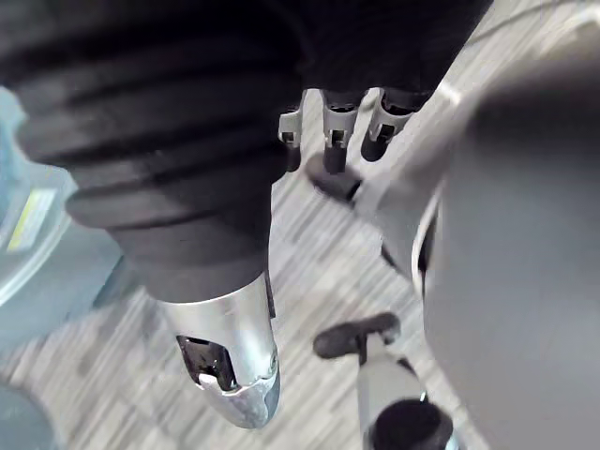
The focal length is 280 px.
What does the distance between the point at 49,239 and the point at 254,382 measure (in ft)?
1.459

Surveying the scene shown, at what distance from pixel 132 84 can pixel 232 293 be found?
0.043m

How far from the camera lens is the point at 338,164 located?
0.227 meters

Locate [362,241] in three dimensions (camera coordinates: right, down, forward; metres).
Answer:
(0.144, 0.014, 0.577)

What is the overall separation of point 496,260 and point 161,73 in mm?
104

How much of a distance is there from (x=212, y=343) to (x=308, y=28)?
0.071m

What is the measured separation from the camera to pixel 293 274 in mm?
606

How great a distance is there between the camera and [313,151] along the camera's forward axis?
576 mm

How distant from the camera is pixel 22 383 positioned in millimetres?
736

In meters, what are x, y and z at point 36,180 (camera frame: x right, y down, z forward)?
(-0.294, -0.062, 0.323)

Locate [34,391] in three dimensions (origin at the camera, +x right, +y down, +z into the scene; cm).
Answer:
(-68.2, 41.8, 73.3)

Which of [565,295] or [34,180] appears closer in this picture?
[565,295]

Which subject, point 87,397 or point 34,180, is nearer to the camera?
point 34,180

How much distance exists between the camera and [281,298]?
615 mm

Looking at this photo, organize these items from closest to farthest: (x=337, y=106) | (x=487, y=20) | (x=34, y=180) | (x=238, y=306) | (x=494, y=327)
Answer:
(x=238, y=306) < (x=494, y=327) < (x=337, y=106) < (x=34, y=180) < (x=487, y=20)

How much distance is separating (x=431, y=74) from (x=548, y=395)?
100 millimetres

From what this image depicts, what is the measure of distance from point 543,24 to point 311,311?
707mm

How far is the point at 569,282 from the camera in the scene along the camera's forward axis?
0.072 m

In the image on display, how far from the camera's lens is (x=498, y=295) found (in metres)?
0.092

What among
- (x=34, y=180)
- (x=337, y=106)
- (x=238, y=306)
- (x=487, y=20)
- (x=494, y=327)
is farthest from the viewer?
(x=487, y=20)

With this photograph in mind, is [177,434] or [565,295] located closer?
[565,295]

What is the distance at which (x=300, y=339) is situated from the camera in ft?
2.021

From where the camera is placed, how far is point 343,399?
2.002 ft
